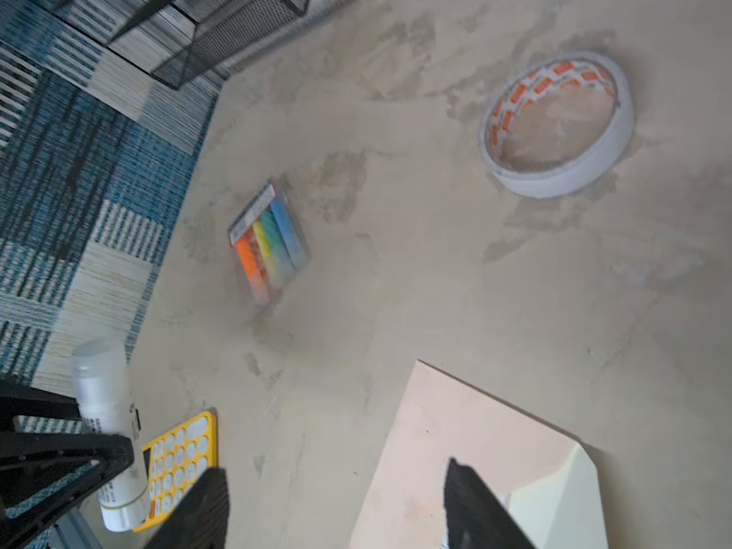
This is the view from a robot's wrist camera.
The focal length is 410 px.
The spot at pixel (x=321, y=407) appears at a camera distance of 0.353 m.
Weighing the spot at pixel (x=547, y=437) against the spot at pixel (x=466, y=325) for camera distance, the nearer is the spot at pixel (x=547, y=437).
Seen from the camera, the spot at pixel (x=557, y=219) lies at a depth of 0.277 m.
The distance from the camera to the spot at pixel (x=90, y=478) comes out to 0.205 m.
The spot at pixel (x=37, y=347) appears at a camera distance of 0.595 m.
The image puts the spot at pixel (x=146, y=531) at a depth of 0.456 m.
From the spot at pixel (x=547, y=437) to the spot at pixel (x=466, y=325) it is 0.081 m.
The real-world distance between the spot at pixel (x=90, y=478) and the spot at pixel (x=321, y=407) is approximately 0.181 m.
